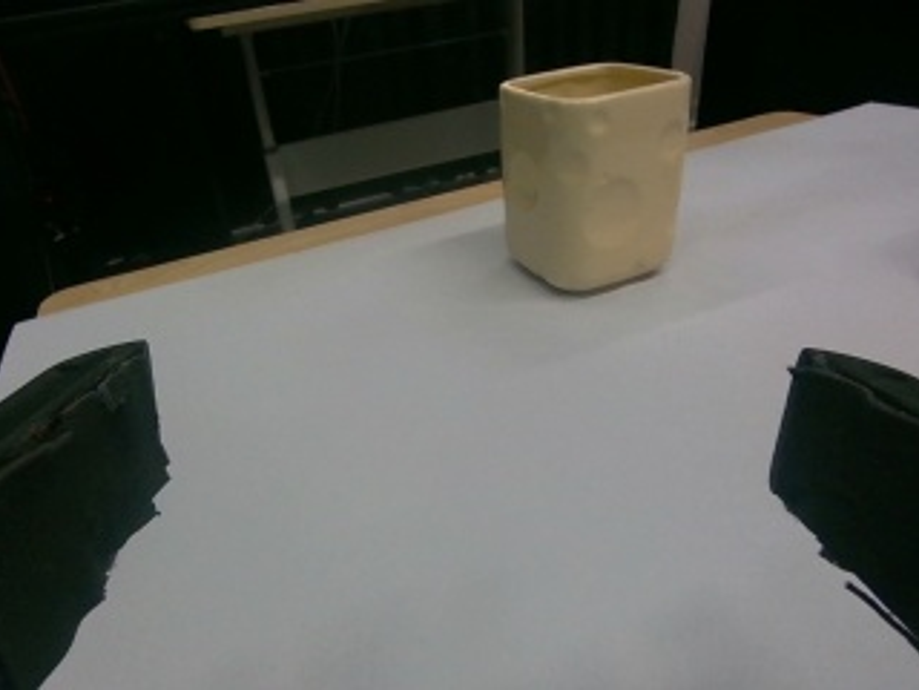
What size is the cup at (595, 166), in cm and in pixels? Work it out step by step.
Real size ≈ 13.8 cm
Endpoints: (595, 64), (595, 288)
Size in pixels = 288 − 64 = 224 px
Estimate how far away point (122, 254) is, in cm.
180.5
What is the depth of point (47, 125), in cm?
162.7
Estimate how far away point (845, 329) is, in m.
0.308
